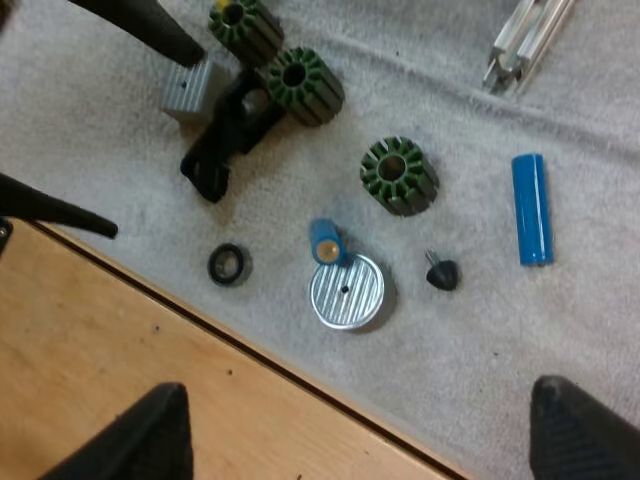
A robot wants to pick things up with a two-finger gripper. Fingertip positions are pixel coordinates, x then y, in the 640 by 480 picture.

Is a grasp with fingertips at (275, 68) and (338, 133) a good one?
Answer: Yes

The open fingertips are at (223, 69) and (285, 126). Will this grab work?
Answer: No

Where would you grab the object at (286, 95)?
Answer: [[279, 126], [343, 61]]

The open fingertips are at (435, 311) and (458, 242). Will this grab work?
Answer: Yes

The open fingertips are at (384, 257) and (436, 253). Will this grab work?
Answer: No

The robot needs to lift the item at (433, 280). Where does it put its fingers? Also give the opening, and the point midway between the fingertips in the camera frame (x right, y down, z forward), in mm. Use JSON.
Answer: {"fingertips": [[425, 302], [465, 249]], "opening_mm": 41, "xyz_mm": [72, 16, 374]}

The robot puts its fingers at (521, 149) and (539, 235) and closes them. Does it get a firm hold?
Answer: No

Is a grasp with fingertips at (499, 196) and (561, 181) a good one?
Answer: Yes

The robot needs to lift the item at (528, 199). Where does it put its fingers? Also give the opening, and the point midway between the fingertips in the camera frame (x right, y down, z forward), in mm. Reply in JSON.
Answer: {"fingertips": [[496, 216], [568, 208]], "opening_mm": 40, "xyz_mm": [121, -22, 362]}

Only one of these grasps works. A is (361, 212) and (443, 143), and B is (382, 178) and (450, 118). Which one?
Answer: A

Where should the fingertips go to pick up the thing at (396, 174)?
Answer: [[368, 214], [442, 149]]

